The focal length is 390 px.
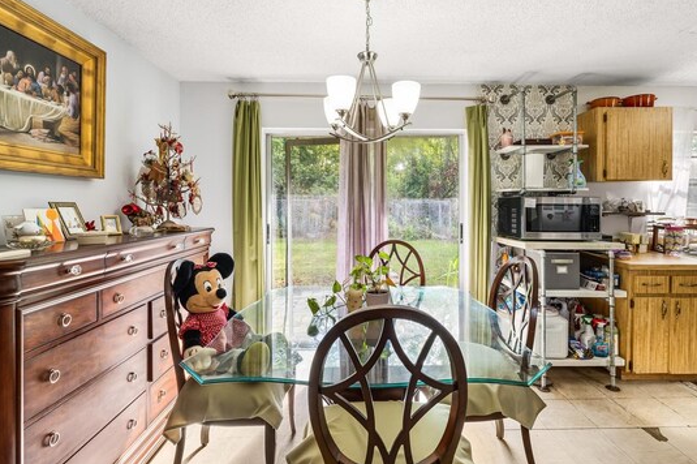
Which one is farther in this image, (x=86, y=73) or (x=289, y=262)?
(x=289, y=262)

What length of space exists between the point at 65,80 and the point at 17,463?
185cm

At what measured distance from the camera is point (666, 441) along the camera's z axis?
84.8 inches

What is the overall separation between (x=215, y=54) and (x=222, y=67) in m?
0.26

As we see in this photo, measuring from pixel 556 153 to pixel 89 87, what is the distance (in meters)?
3.54

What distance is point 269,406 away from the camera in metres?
1.66

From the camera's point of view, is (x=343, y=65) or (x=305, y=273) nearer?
(x=343, y=65)

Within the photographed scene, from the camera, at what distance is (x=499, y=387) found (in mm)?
1701

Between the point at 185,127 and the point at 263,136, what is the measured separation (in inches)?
26.7

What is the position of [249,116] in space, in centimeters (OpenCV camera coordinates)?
(-86, -101, 345)

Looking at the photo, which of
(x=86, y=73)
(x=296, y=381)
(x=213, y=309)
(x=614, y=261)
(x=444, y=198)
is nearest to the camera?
(x=296, y=381)

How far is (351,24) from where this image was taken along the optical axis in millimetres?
2336

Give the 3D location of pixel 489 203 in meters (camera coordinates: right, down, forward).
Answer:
(1.26, -0.25, 3.43)

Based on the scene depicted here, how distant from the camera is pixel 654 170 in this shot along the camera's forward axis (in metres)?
3.09

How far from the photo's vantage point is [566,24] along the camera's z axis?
7.49 ft

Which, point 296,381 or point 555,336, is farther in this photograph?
point 555,336

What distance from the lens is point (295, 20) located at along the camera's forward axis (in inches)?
91.0

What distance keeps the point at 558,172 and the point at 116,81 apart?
357 centimetres

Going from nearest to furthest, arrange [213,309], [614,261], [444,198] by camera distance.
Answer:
1. [213,309]
2. [614,261]
3. [444,198]

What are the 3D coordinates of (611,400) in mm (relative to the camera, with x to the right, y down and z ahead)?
(1810, 1157, 2618)

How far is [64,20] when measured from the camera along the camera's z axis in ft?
7.21

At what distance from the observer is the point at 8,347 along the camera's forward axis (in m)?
1.29

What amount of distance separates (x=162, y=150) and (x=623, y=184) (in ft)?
12.6
